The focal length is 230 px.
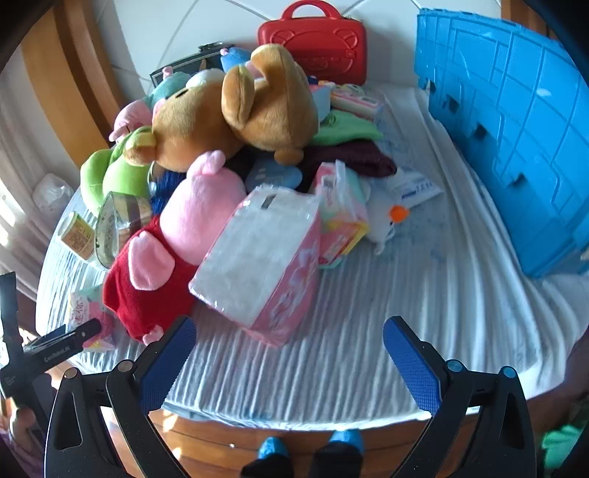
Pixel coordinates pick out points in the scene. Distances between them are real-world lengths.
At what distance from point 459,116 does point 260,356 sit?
46.1 centimetres

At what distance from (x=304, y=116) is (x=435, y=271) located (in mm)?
210

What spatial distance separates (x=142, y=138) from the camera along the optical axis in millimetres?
155

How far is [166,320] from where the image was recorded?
7.05 inches

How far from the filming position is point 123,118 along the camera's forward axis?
0.820ft

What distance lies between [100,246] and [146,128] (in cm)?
16.2

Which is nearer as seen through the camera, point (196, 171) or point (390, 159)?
point (196, 171)

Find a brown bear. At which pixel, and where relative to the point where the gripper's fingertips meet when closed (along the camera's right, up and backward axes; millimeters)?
(236, 110), offset (-43, 145, -18)

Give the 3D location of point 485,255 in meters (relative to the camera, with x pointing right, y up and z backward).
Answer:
(0.251, -0.006, -0.213)

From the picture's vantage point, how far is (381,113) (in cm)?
38.3

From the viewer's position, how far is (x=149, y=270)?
6.04 inches

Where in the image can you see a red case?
[313,40]

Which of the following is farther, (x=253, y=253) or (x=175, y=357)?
(x=253, y=253)

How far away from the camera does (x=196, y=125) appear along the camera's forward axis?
0.519 ft

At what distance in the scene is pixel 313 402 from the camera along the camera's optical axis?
16.8 cm

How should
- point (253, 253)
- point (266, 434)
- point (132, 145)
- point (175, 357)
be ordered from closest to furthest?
point (175, 357) → point (253, 253) → point (132, 145) → point (266, 434)

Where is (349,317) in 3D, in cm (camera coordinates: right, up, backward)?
(5.6, -6.3, -20.7)

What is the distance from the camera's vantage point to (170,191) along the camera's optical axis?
0.223 metres

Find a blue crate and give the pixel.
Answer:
(515, 129)

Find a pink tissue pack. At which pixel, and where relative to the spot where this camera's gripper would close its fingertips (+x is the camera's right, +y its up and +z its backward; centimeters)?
[261,261], offset (-1.6, 3.1, 1.1)
